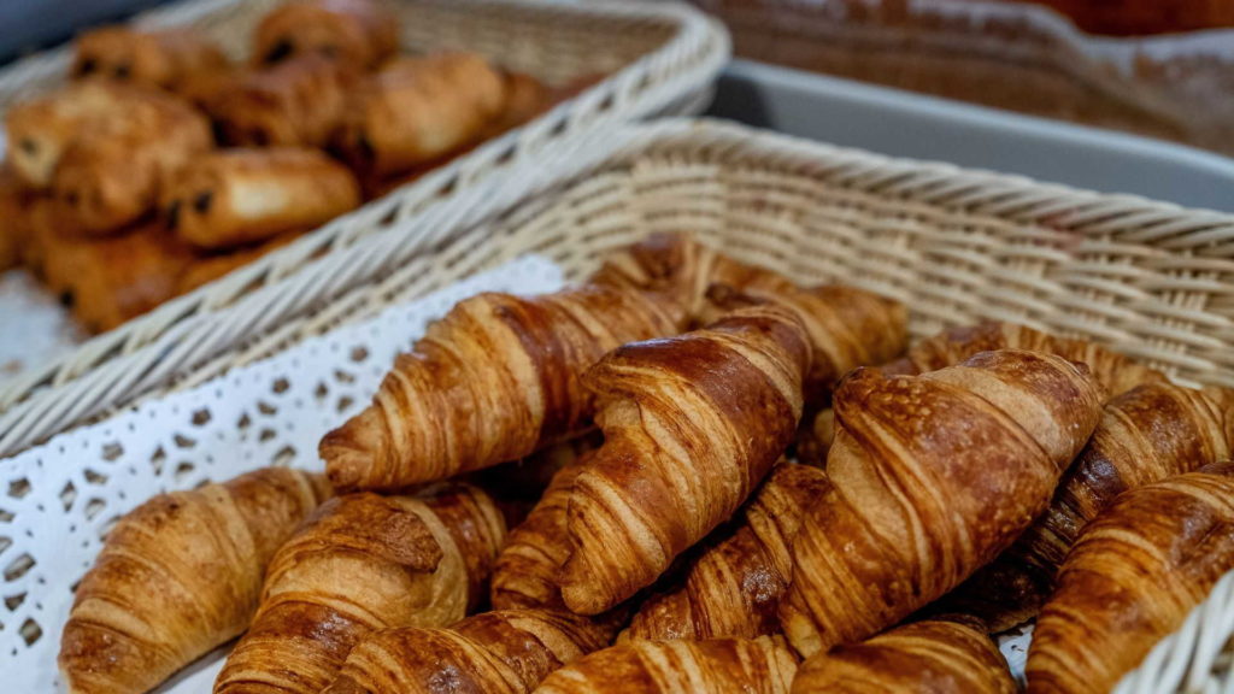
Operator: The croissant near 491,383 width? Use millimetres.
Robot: Approximately 57mm.
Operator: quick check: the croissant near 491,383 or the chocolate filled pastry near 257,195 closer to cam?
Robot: The croissant.
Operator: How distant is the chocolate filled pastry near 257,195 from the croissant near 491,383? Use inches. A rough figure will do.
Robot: Approximately 10in.
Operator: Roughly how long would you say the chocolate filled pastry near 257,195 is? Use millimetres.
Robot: Approximately 94mm.
